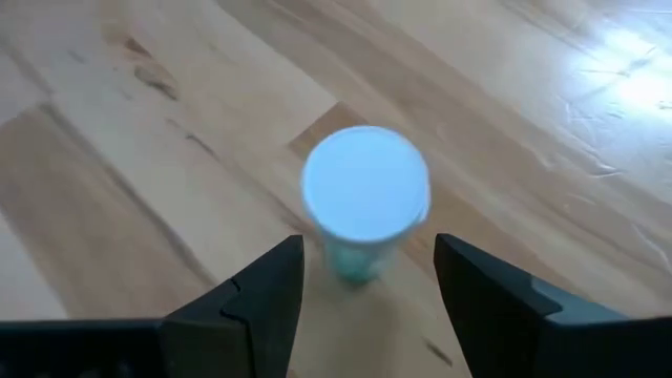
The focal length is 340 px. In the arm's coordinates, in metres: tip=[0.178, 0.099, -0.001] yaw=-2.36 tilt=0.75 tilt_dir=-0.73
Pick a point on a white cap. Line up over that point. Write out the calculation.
White cap: at (365, 197)
Spot straight below the gripper: (375, 247)
Offset right in the image ≈ -0.004 m
Offset up in the image ≈ 0.001 m
Image right, in the arm's axes = (cos(yaw), sin(yaw)) = (cos(-2.36), sin(-2.36)) = (-0.710, -0.704)
Image up, in the arm's axes = (-sin(yaw), cos(yaw)) = (0.704, -0.710)
Move = offset right × image right + offset up × image up = -0.004 × (-0.710, -0.704) + 0.001 × (0.704, -0.710) = (0.004, 0.002) m
Target = tip + move = (0.178, 0.099) + (0.004, 0.002) = (0.182, 0.101) m
Distance to move = √(0.004² + 0.002²) = 0.004 m
Lined up already (within 0.02 m)? 0.004 < 0.02, so yes
